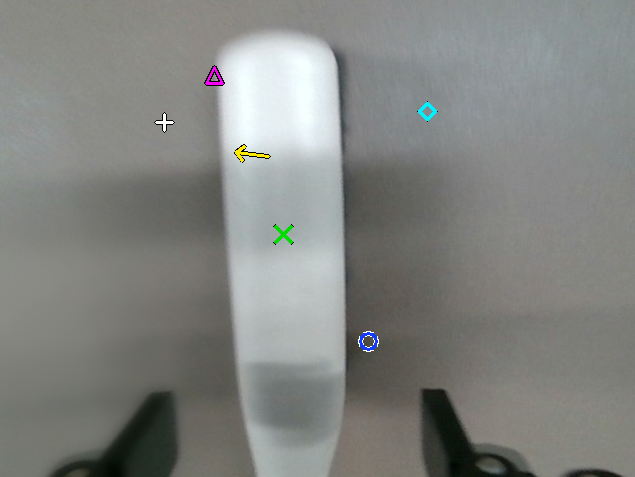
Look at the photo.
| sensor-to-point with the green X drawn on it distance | 6.6 inches |
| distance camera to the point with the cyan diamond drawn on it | 7.8 inches |
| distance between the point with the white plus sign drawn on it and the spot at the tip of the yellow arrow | 2.4 inches |
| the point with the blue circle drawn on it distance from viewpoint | 8.7 inches |
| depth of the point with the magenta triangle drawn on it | 8.1 inches |
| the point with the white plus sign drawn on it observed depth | 8.3 inches |
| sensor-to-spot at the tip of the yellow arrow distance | 6.6 inches |
